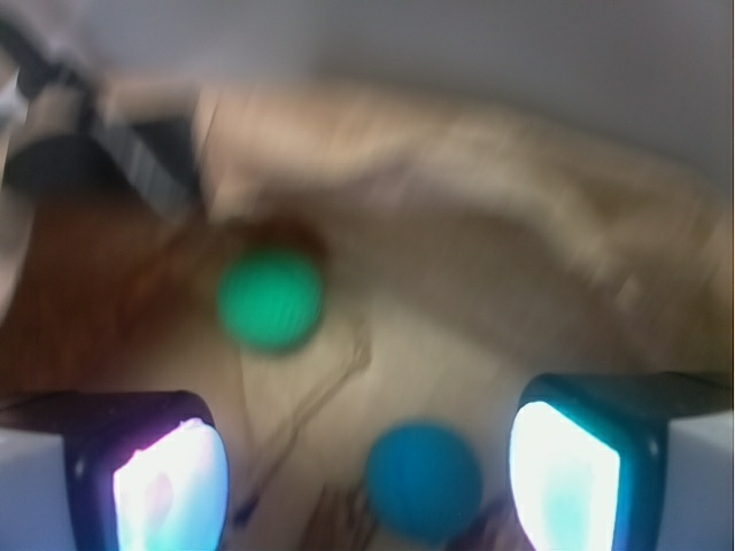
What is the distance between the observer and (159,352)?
17.5 centimetres

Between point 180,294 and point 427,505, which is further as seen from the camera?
point 180,294

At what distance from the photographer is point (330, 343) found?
0.566 feet

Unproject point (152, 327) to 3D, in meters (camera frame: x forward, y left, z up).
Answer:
(0.179, 0.095, -0.022)

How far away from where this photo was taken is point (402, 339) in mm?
171

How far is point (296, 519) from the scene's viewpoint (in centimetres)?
15.0

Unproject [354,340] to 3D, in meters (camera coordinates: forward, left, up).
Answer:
(0.172, -0.002, -0.027)

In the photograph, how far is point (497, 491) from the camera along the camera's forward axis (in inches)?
5.86

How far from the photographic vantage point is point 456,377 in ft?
0.54

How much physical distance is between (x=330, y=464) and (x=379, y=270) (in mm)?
87

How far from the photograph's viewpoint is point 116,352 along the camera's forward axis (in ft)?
0.58

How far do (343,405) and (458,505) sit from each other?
0.194 ft

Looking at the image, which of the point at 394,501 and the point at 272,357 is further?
the point at 272,357

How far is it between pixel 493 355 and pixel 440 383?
2.6 centimetres

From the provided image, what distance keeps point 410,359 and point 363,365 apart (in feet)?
0.07

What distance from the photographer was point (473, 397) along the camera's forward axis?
162mm

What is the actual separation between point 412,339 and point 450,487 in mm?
62

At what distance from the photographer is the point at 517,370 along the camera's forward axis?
162 mm

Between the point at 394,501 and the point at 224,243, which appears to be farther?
the point at 224,243

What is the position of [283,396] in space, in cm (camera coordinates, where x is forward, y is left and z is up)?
(16.6, 2.9, -5.1)
